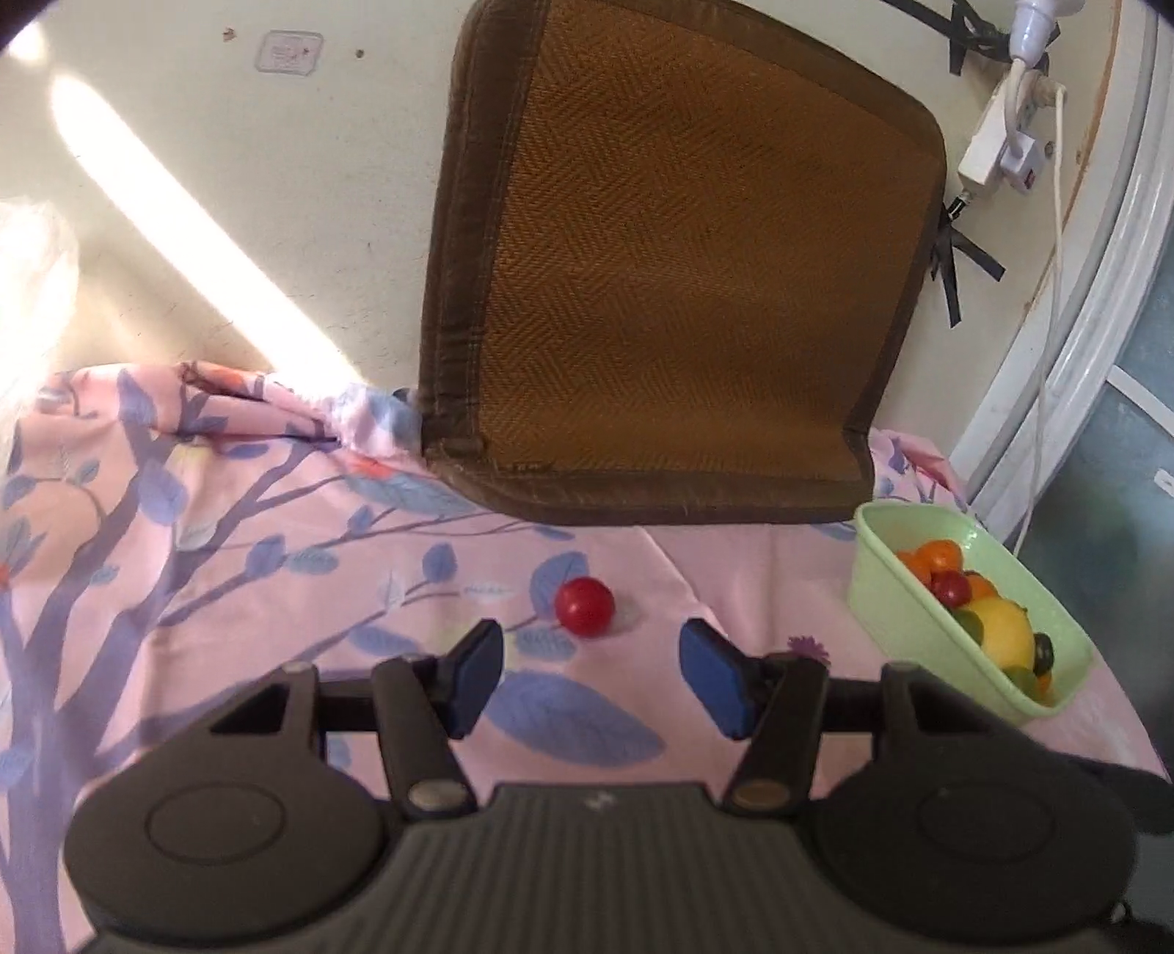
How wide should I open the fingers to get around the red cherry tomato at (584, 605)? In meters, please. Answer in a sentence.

The true width of the red cherry tomato at (584, 605) is 0.026m.

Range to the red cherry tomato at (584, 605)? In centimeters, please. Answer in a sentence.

The red cherry tomato at (584, 605) has a depth from the camera of 21.8cm.

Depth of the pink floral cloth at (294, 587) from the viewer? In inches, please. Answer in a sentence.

The camera sees the pink floral cloth at (294, 587) at a depth of 7.7in.

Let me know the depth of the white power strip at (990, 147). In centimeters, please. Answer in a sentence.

Measured from the camera, the white power strip at (990, 147) is 29.0cm away.

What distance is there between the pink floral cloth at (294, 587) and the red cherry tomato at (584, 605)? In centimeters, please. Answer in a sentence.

Between the pink floral cloth at (294, 587) and the red cherry tomato at (584, 605), the distance is 12.0cm.

